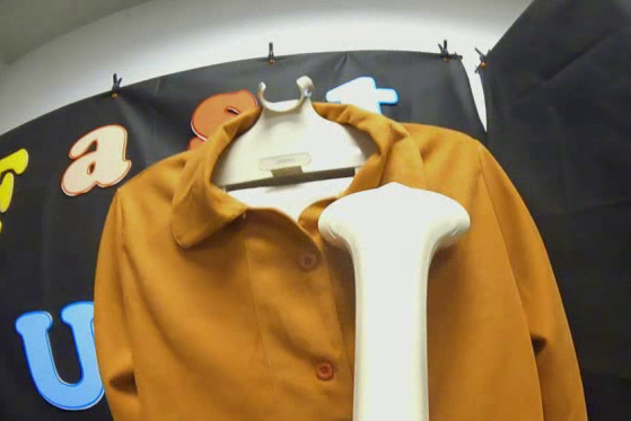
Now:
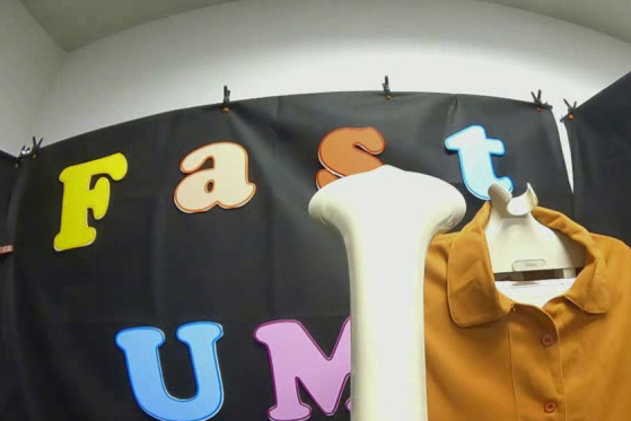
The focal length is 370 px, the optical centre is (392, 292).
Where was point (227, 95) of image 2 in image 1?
[117, 82]
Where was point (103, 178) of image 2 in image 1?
[9, 174]
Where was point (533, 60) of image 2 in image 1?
[438, 18]
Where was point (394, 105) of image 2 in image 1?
[276, 68]
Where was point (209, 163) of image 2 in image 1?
[93, 146]
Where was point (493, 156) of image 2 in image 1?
[384, 105]
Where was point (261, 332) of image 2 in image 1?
hidden
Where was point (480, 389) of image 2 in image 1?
[204, 334]
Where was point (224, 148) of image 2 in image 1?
[107, 131]
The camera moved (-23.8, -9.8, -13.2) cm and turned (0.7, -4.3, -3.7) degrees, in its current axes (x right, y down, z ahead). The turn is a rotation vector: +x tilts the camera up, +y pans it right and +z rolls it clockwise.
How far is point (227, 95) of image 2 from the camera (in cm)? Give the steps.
In image 1: (117, 82)
Lens distortion: too large to triangulate
Depth ~ 93.3 cm
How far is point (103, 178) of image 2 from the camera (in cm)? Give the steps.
In image 1: (9, 174)
Lens distortion: too large to triangulate
Depth ~ 82.9 cm
